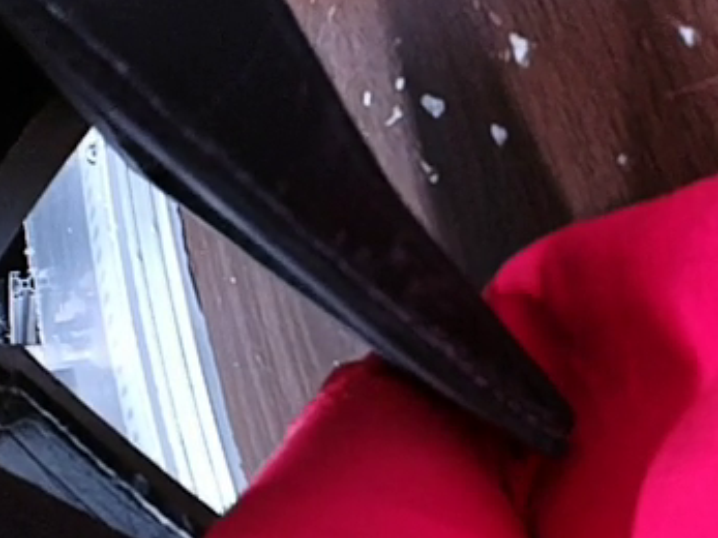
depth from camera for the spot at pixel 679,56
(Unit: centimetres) 6.8 cm
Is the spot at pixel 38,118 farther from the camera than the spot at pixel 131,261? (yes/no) No
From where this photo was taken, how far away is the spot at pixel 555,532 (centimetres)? 6.6 cm
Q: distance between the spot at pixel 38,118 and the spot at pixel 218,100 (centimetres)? 5.1 cm
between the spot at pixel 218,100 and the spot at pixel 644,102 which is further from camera The spot at pixel 644,102
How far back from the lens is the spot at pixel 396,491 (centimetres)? 5.8 cm
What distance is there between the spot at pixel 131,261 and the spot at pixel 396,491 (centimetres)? 24.5 cm
